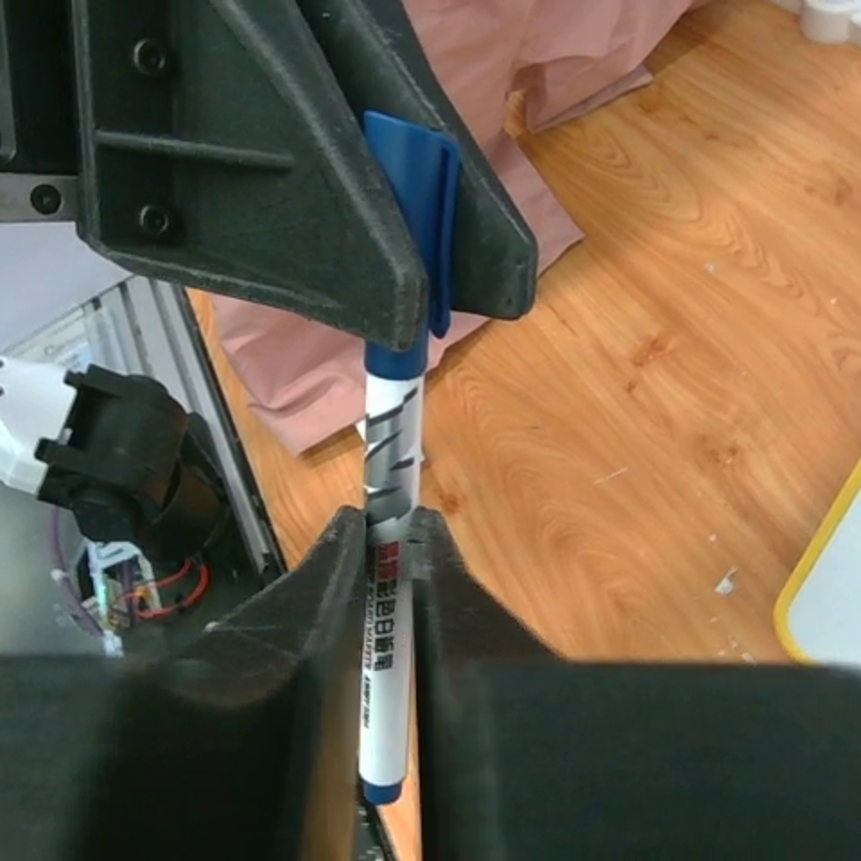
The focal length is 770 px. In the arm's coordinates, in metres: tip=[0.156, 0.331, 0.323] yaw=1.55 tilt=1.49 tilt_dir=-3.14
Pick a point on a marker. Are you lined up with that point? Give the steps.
Marker: pixel (417, 160)
Where the gripper would land if it went straight down: (392, 527)
Error right in the image ≈ 0.022 m
Error up in the image ≈ 0.027 m
Image right, in the arm's axes = (cos(yaw), sin(yaw)) = (cos(1.55), sin(1.55)) = (0.021, 1.000)
Image up, in the arm's axes = (-sin(yaw), cos(yaw)) = (-1.000, 0.021)
Move = error right * image right + error up * image up = 0.022 * (0.021, 1.000) + 0.027 * (-1.000, 0.021) = (-0.027, 0.023) m
Target = tip + move = (0.156, 0.331) + (-0.027, 0.023) = (0.129, 0.354) m
Distance to move = sqrt((-0.027)^2 + 0.023^2) = 0.035 m
Lined up (within 0.02 m)? 0.035 >= 0.02, so no
